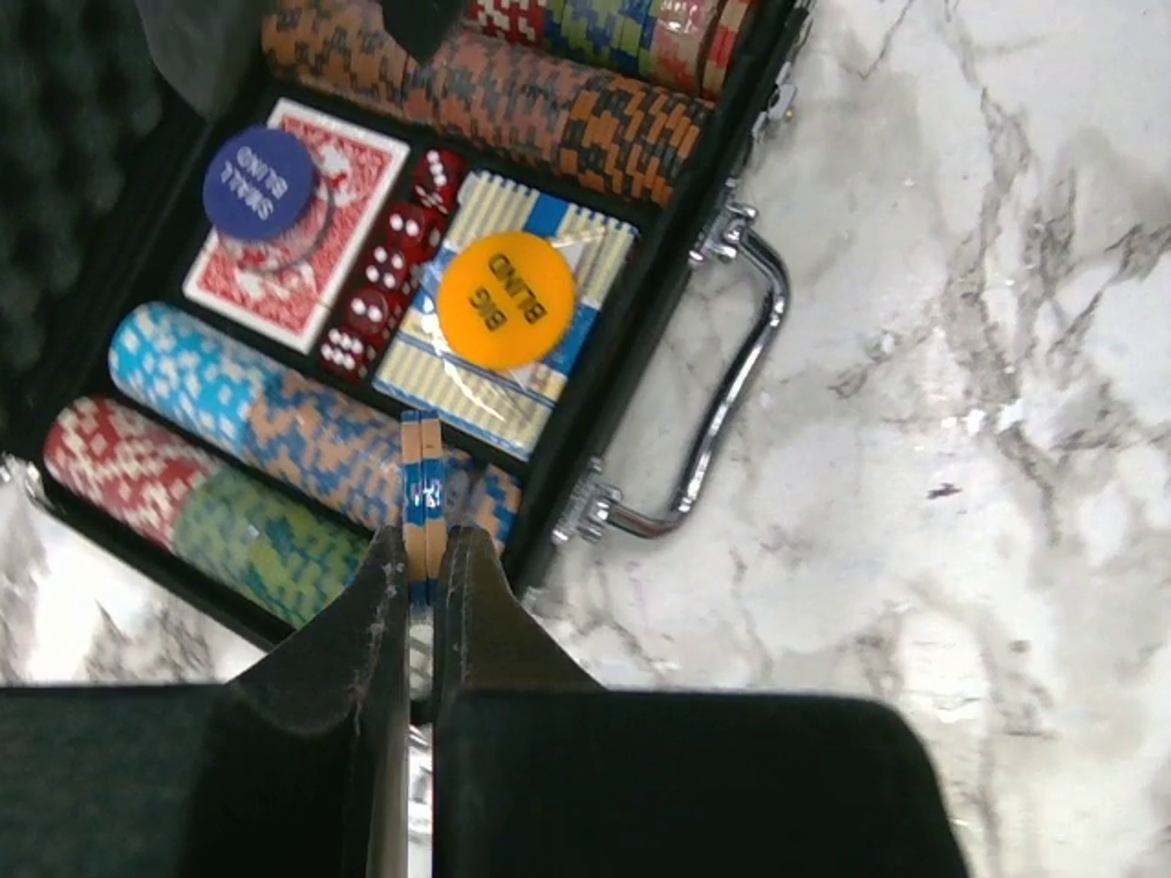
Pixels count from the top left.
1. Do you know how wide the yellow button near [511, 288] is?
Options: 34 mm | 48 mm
48 mm
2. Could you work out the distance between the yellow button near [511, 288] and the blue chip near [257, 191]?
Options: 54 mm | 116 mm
116 mm
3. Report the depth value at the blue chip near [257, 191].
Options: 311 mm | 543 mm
311 mm
